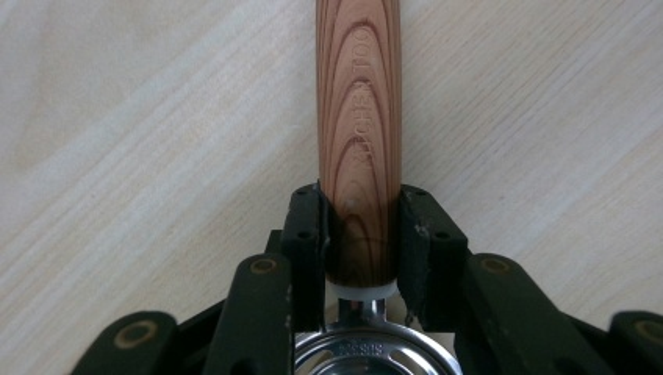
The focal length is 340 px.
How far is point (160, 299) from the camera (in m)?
0.12
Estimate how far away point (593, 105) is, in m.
0.11
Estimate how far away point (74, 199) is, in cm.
10.9
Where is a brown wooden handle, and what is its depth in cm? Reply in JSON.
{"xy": [357, 22], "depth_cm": 7.8}
